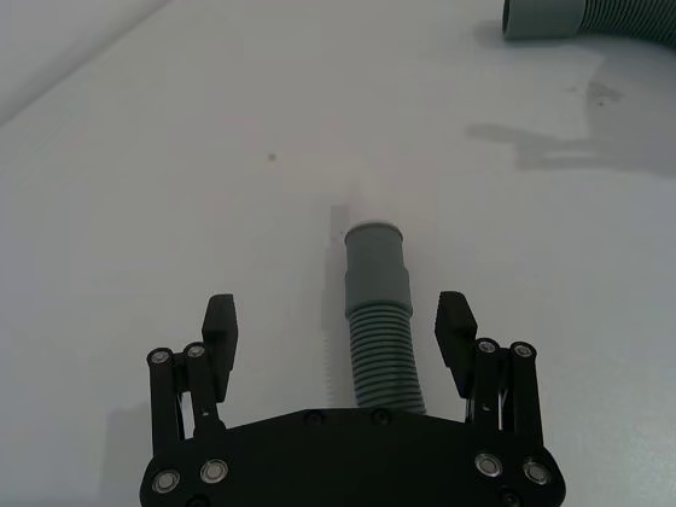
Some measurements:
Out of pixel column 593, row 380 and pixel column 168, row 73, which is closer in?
Pixel column 593, row 380.
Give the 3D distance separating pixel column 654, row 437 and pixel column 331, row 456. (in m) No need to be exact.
0.15 m.
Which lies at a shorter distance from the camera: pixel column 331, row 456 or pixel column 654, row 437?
Pixel column 331, row 456.
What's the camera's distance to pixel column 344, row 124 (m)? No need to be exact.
0.27 m.
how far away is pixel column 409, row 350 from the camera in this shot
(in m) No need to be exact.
0.17 m.
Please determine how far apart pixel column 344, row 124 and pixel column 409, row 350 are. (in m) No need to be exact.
0.15 m.
